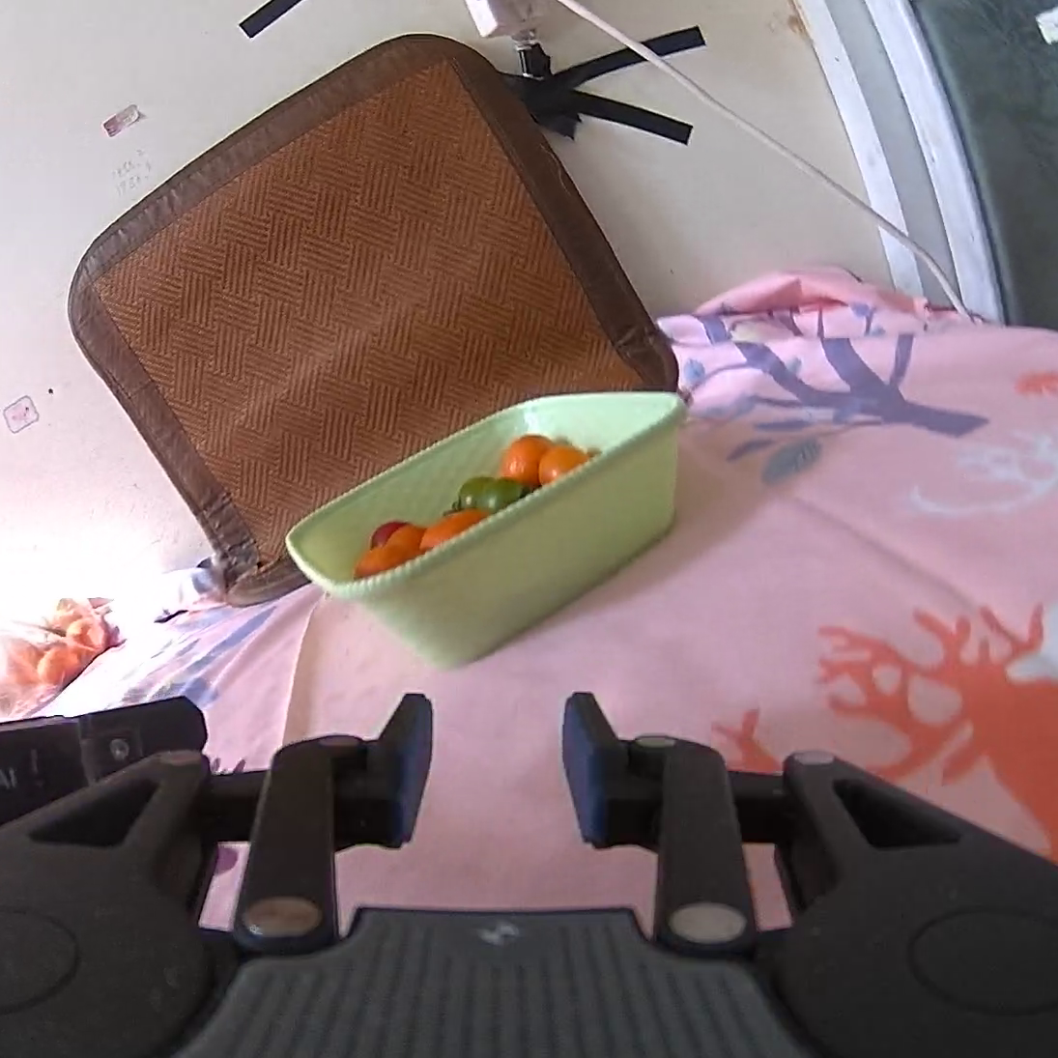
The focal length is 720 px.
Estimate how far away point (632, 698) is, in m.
0.23
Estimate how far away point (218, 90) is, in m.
0.45
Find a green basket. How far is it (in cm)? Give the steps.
Position in the image: (453, 603)
Edge pixels: (360, 604), (679, 425)
Apparent size = √((679 - 360)² + (604 - 425)²) = 366 px
Actual size ≈ 14.5 cm
Distance = focal length × actual size / apparent size = 720 × 14.5 / 366 = 28.5 cm
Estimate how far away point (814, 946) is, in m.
0.05
